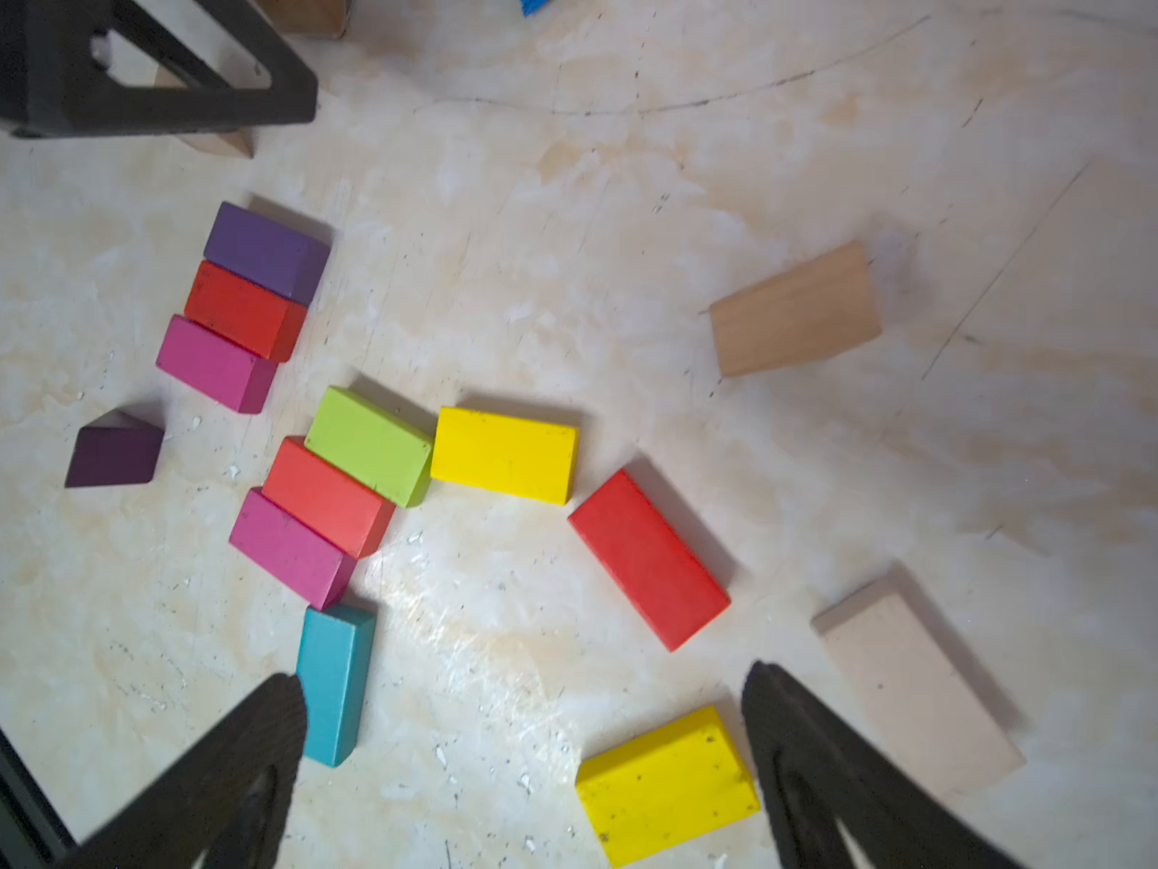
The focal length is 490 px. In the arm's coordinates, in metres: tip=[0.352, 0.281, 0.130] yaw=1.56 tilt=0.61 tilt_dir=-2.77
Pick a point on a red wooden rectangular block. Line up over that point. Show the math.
Red wooden rectangular block: at (650, 561)
Spot straight below the gripper: (593, 575)
Offset right in the picture ≈ 0.024 m
Offset up in the picture ≈ 0.009 m
Picture right, in the arm's axes = (cos(yaw), sin(yaw)) = (cos(1.56), sin(1.56)) = (0.011, 1.000)
Picture up, in the arm's axes = (-sin(yaw), cos(yaw)) = (-1.000, 0.011)
Move = offset right × picture right + offset up × picture up = 0.024 × (0.011, 1.000) + 0.009 × (-1.000, 0.011) = (-0.009, 0.024) m
Target = tip + move = (0.352, 0.281) + (-0.009, 0.024) = (0.343, 0.305) m
Distance to move = √((-0.009)² + 0.024²) = 0.026 m
Lined up already (within 0.02 m)? 0.026 ≥ 0.02, so no
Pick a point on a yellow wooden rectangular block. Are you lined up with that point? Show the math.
Yellow wooden rectangular block: at (669, 783)
Spot straight below the gripper: (593, 575)
Offset right in the picture ≈ 0.029 m
Offset up in the picture ≈ -0.067 m
Picture right, in the arm's axes = (cos(yaw), sin(yaw)) = (cos(1.56), sin(1.56)) = (0.011, 1.000)
Picture up, in the arm's axes = (-sin(yaw), cos(yaw)) = (-1.000, 0.011)
Move = offset right × picture right + offset up × picture up = 0.029 × (0.011, 1.000) + (-0.067) × (-1.000, 0.011) = (0.067, 0.028) m
Target = tip + move = (0.352, 0.281) + (0.067, 0.028) = (0.419, 0.309) m
Distance to move = √(0.067² + 0.028²) = 0.073 m
Lined up (within 0.02 m)? 0.073 ≥ 0.02, so no
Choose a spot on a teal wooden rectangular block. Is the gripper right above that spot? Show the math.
Teal wooden rectangular block: at (334, 681)
Spot straight below the gripper: (593, 575)
Offset right in the picture ≈ -0.115 m
Offset up in the picture ≈ -0.048 m
Picture right, in the arm's axes = (cos(yaw), sin(yaw)) = (cos(1.56), sin(1.56)) = (0.011, 1.000)
Picture up, in the arm's axes = (-sin(yaw), cos(yaw)) = (-1.000, 0.011)
Move = offset right × picture right + offset up × picture up = -0.115 × (0.011, 1.000) + (-0.048) × (-1.000, 0.011) = (0.047, -0.116) m
Target = tip + move = (0.352, 0.281) + (0.047, -0.116) = (0.399, 0.165) m
Distance to move = √(0.047² + (-0.116)²) = 0.125 m
Lined up (within 0.02 m)? 0.125 ≥ 0.02, so no
